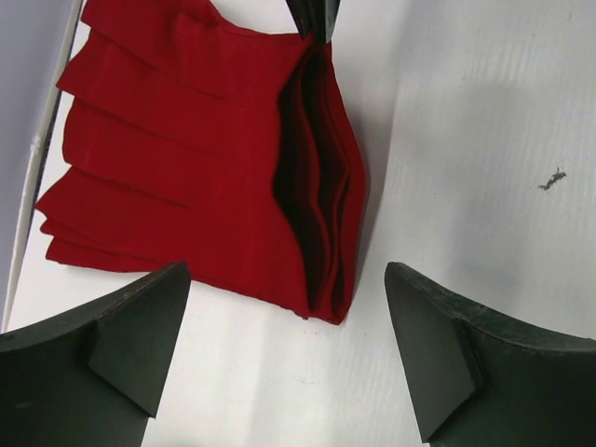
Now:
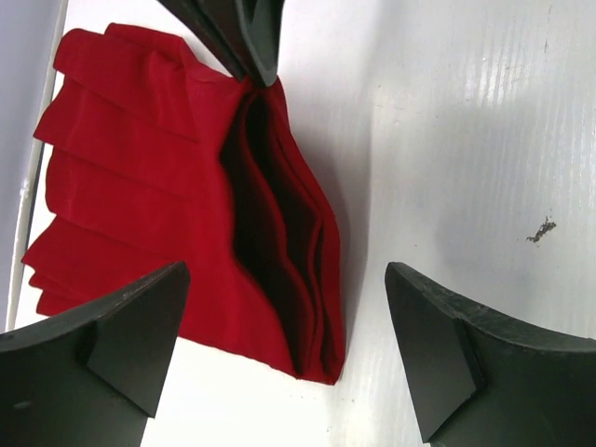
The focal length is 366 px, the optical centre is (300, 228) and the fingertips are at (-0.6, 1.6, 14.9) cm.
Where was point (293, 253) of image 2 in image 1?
[322, 202]
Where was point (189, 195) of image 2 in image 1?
[212, 149]
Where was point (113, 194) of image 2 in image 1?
[133, 146]
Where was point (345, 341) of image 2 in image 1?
[353, 283]
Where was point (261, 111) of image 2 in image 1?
[313, 67]
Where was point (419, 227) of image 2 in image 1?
[438, 178]
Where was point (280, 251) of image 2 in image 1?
[312, 198]
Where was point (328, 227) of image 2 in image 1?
[354, 179]
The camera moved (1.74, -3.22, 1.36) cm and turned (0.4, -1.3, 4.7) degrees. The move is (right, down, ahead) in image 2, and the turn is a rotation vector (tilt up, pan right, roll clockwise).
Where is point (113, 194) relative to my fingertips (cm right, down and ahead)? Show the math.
Match in image 1: (133, 146)
Lens distortion: small
With the camera's turn undone = (133, 146) rotated by (-0.4, 1.3, -4.7) degrees = (137, 163)
Disparity in y = 163 - 194 = -31 px
Pixels from centre = 163 - 228 = -65 px
Depth = (focal length * move down - pixels from centre * move ahead) / disparity = (366 * (-3.22) - (-65) * 1.36) / (-31) = (-1178.52 - (-88.4)) / (-31) = -1090.12 / (-31) = 35.2 cm
Right of the camera ≈ -18.2 cm
Down from the camera ≈ -3.4 cm
From the fingertips = (right, down, depth) - fingertips = (-18.2, -3.4, 35.2) - (-0.6, 1.6, 14.9) = (-17.6, -5.0, 20.3) cm
Would closing now pinch that exact spot? no
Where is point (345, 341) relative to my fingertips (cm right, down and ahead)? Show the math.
Match in image 1: (353, 283)
Lens distortion: small
With the camera's turn undone = (353, 283) rotated by (-0.4, 1.3, -4.7) degrees = (366, 281)
Disparity in y = 281 - 341 = -60 px
Pixels from centre = 281 - 228 = 53 px
Depth = (focal length * move down - pixels from centre * move ahead) / disparity = (366 * (-3.22) - 53 * 1.36) / (-60) = (-1178.52 - 72.08) / (-60) = -1250.6 / (-60) = 20.8 cm
Right of the camera = (x - centre x) * depth / focal length = (345 - 300) * 20.8 / 366 = 2.6 cm
Down from the camera = (y - centre y) * depth / focal length = (341 - 228) * 20.8 / 366 = 6.4 cm
From the fingertips = (right, down, depth) - fingertips = (2.6, 6.4, 20.8) - (-0.6, 1.6, 14.9) = (3.2, 4.8, 5.9) cm
Would closing now pinch that exact spot? no
